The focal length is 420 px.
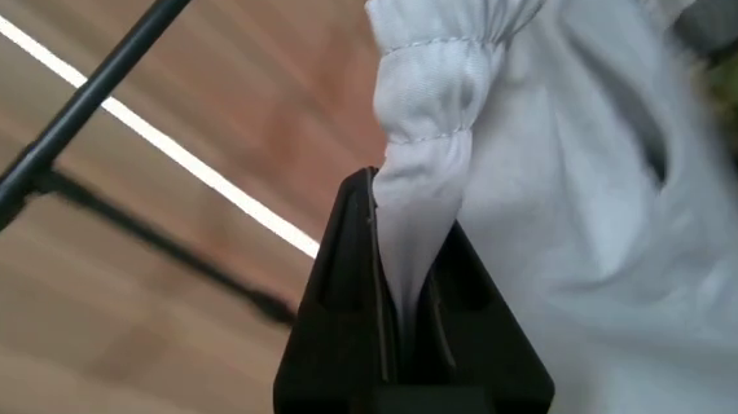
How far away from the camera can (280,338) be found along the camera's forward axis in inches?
34.58

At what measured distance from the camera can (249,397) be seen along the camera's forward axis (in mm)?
863

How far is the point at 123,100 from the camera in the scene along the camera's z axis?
630mm

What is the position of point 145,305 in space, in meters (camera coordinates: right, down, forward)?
(-0.388, 0.172, 0.713)

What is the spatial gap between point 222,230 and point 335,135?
28.5 centimetres

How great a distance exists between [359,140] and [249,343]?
467mm

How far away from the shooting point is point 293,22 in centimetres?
74.3

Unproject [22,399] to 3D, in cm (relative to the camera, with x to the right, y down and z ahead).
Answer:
(-55.1, 30.7, 64.4)

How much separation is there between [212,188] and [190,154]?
69 millimetres

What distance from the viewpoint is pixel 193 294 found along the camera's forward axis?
2.476 feet

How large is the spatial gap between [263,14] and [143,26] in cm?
27.1

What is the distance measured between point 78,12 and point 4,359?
1.752ft

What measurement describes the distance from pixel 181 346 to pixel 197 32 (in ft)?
1.81

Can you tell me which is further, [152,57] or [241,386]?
[241,386]

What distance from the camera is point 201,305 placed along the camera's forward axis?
0.77 m

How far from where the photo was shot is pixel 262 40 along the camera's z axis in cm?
72.1

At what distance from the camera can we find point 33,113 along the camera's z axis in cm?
57.7

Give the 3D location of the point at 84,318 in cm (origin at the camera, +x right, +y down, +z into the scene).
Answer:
(-46.6, 18.4, 66.6)

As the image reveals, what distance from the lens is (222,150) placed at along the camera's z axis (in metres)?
0.72

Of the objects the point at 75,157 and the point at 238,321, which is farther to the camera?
the point at 238,321
